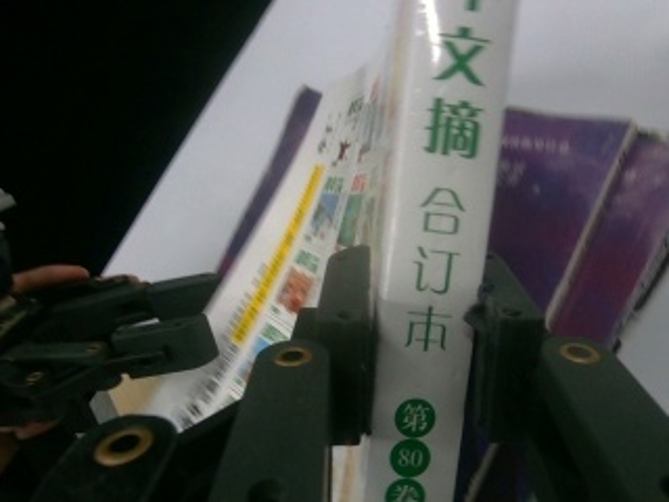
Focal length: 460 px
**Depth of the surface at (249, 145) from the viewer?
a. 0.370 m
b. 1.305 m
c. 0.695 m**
a.

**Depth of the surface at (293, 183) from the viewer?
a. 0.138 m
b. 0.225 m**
b.

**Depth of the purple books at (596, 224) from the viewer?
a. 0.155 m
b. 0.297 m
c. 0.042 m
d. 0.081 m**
a.

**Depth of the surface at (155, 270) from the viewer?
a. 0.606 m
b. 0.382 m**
b.

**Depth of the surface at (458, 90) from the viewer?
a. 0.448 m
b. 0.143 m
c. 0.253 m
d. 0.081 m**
d.

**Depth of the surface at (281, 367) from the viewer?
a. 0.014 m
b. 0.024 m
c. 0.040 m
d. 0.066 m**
d.

